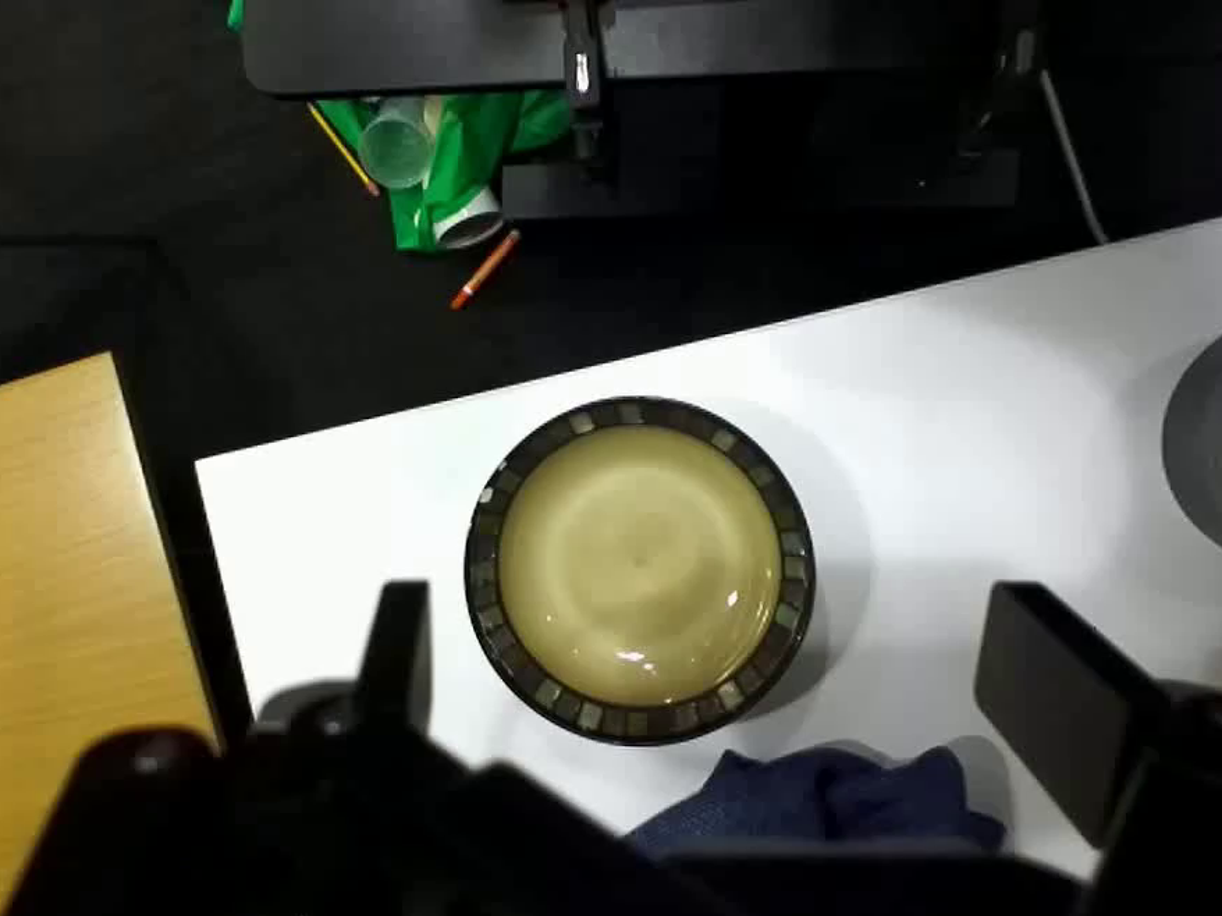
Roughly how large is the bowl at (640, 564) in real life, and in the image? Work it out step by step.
Real span ≈ 20.6 cm
Edge pixels: (565, 414), (712, 731)
Apparent span = √((712 − 565)² + (731 − 414)²) = 349 px
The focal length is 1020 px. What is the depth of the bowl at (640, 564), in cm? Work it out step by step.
Distance = focal length × real span / apparent span = 1020 × 20.6 / 349 = 60.2 cm
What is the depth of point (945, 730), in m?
0.63
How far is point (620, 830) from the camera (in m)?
0.66
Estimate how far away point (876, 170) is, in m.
1.29
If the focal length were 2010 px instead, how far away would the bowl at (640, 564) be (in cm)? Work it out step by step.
Distance = focal length × real span / apparent span = 2010 × 20.6 / 349 = 118.6 cm
